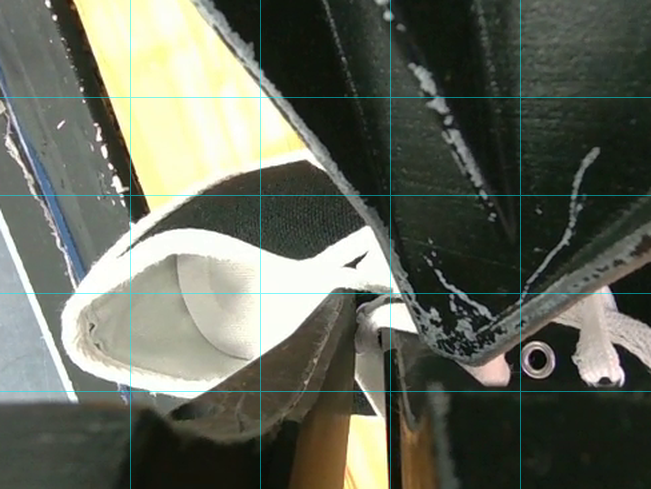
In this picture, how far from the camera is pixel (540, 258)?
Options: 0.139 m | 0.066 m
0.066 m
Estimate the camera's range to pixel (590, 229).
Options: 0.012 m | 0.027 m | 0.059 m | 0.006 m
0.059 m
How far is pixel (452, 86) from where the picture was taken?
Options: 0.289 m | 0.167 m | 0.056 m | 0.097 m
0.056 m
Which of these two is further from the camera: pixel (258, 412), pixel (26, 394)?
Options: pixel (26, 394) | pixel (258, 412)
pixel (26, 394)
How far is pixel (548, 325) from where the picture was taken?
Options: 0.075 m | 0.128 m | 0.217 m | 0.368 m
0.128 m
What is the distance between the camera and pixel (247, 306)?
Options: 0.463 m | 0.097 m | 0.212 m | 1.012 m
0.212 m
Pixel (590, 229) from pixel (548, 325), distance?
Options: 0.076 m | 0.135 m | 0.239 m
0.076 m
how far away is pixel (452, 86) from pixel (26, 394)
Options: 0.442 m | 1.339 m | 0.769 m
0.442 m
